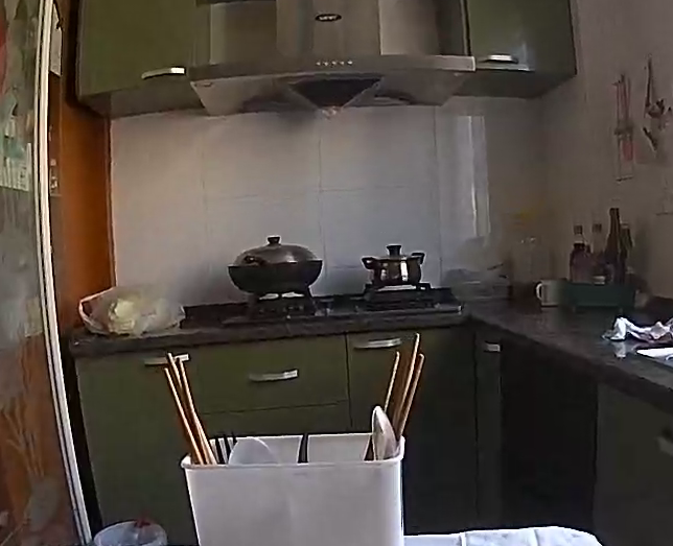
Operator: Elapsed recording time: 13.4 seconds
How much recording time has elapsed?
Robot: The elapsed recording time is 13.4 seconds.
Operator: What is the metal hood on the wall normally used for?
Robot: Drawing away cooking smoke and steam
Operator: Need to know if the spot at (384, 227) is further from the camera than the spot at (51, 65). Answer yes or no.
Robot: Yes
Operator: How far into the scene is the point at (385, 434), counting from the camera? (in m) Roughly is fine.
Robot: Approximately 0.4 metres
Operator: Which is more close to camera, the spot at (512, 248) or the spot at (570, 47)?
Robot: The spot at (570, 47)
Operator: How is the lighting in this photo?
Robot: Rather dim, with dark shadows
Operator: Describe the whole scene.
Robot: This is a kitchen with green cabinets, a dark countertop and a pale tiled wall. Two lidded pots sit on the stove, and there are bottles and a mug on the counter to the right. In the foreground, a white container holds chopsticks and other utensils.
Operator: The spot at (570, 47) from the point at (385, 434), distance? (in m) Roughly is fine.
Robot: Approximately 2.2 metres
